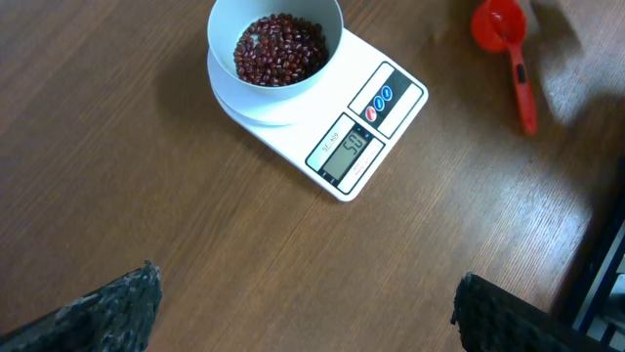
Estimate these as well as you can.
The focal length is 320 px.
Compared with the fingertips, the scoop at pixel column 498, row 22 sits off to the side by 207 mm right.
To line the gripper up with the bowl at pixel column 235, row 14 in its own frame, it must move 79 mm up.
The gap from the gripper tips to the scale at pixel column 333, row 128 is around 245 mm.
Horizontally, the bowl is offset from the gripper to the left.
Counting only the direction the gripper points, the bowl is ahead of the jaw tips by 273 mm.
